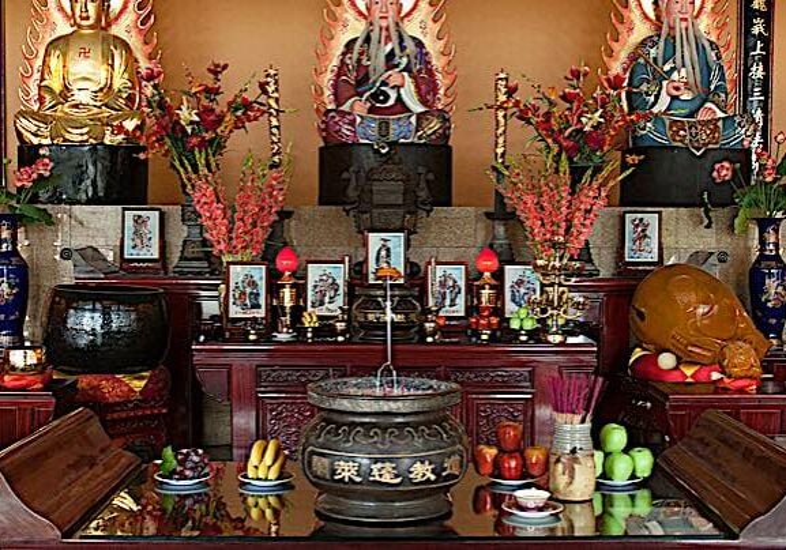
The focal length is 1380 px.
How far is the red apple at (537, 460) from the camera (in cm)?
277.9
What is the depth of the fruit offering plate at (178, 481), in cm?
273.7
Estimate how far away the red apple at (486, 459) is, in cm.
282.4
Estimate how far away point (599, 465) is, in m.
2.776
